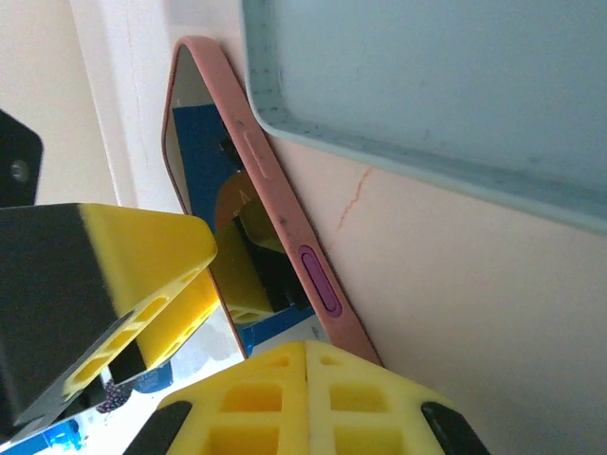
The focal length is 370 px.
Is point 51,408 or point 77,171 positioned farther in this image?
point 77,171

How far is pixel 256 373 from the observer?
0.075 meters

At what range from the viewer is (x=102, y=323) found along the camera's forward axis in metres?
0.100

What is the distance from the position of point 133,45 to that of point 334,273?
20.2 cm

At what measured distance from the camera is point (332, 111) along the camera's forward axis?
0.284ft

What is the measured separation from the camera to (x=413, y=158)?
2.78 inches

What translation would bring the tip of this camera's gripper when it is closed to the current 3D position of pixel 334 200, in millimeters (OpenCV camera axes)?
(7, -41, 5)

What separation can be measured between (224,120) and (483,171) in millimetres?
79

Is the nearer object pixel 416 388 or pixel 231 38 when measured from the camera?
pixel 416 388

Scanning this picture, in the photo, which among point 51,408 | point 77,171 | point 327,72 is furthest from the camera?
point 77,171

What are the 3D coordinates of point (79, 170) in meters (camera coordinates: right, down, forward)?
(-0.275, -0.071, 0.456)

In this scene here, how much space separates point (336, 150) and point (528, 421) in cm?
6.5

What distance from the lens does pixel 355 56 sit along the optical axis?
77 mm

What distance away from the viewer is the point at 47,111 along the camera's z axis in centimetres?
43.4

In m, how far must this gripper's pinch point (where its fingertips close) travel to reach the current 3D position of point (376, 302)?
0.023

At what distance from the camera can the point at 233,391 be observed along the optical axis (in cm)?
7.1

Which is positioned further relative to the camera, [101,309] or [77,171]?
[77,171]

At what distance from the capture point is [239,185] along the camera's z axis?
0.125m

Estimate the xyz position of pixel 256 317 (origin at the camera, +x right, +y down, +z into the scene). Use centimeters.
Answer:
(-1.6, 3.2, 13.3)

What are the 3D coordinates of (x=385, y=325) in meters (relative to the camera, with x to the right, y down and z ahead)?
(0.021, 0.025, 0.094)

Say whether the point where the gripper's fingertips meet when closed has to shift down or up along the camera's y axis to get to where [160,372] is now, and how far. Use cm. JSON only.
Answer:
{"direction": "down", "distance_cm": 11.4}

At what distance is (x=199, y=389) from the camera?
0.069m

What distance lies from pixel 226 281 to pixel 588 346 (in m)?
0.112

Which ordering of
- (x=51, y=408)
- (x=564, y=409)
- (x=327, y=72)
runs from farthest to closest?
(x=51, y=408), (x=327, y=72), (x=564, y=409)

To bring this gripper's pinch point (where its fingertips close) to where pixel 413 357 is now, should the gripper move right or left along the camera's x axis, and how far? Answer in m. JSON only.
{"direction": "right", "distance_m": 0.025}

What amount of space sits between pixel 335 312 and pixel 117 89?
27.9 cm
